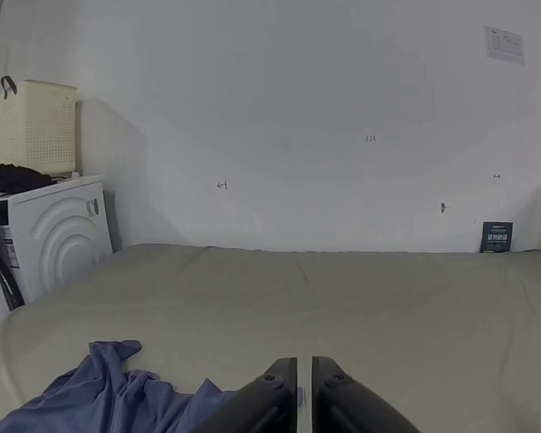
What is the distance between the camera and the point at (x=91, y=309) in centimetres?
71.9cm
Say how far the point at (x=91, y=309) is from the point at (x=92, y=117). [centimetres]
113.0cm
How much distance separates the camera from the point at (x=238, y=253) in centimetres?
116.2cm
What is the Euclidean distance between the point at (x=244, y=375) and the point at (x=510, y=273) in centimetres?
95.9cm
